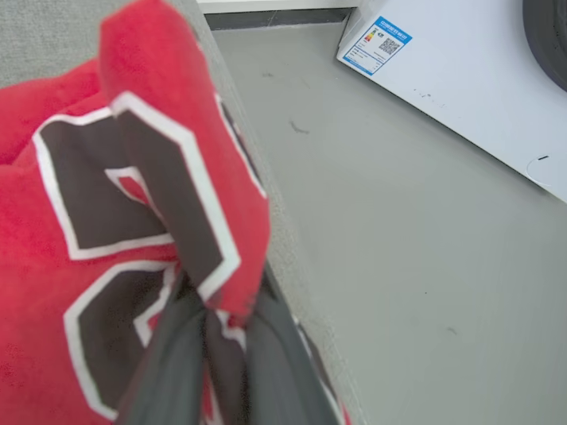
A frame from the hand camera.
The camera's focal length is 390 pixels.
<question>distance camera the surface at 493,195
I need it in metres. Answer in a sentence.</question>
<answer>Relative to the camera, the surface at 493,195 sits at a depth of 0.836 metres.</answer>
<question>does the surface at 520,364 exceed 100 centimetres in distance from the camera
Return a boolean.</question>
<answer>False</answer>
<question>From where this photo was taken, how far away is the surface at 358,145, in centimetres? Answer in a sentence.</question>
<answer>The distance from the camera to the surface at 358,145 is 73.2 centimetres.</answer>
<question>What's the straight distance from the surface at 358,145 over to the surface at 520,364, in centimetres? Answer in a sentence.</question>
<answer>The 3D distance between the surface at 358,145 and the surface at 520,364 comes to 46.0 centimetres.</answer>
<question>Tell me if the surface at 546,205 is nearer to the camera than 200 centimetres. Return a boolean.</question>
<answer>True</answer>
